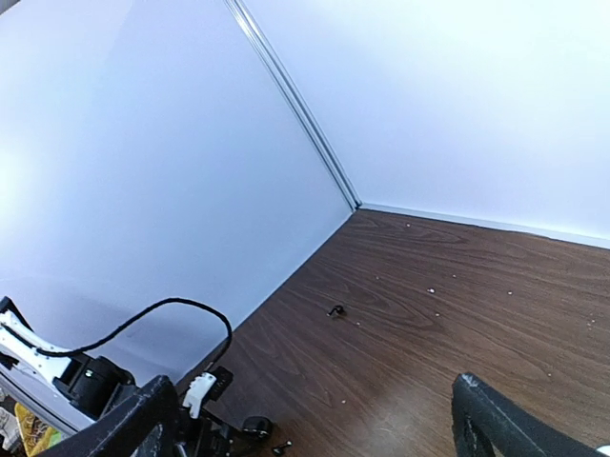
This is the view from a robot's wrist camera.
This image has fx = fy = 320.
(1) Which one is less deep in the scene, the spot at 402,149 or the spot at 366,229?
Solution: The spot at 402,149.
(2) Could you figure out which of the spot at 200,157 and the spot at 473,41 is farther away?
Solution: The spot at 200,157.
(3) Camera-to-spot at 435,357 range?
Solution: 42.1 cm.
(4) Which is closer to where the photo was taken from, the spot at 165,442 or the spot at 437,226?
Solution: The spot at 165,442.
